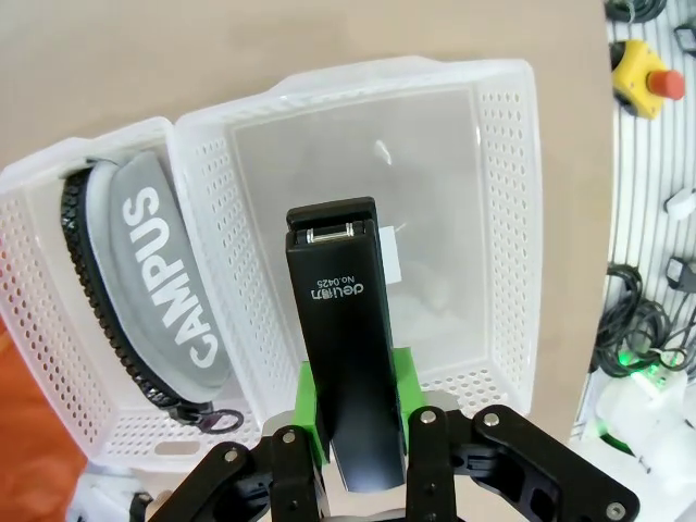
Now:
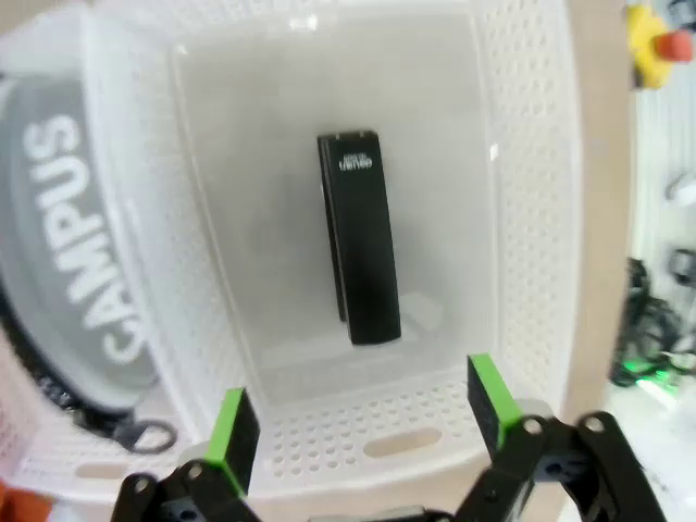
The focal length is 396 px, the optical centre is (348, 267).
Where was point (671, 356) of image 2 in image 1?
[660, 352]
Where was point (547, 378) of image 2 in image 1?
[521, 379]
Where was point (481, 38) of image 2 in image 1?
[477, 113]
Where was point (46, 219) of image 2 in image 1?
[142, 269]
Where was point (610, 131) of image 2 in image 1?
[590, 177]
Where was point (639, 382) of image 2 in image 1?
[633, 374]
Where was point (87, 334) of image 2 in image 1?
[178, 349]
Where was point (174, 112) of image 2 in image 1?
[235, 181]
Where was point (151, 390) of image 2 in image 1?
[226, 387]
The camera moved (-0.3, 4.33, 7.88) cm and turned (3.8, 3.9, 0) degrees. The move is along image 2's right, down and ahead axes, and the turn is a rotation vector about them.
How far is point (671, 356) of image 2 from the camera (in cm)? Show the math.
In image 1: (660, 352)
Lens distortion: too large to triangulate
Depth by eye ≈ 45.3 cm
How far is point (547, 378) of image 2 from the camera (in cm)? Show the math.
In image 1: (521, 379)
Lens distortion: too large to triangulate
Depth by eye ≈ 22.9 cm
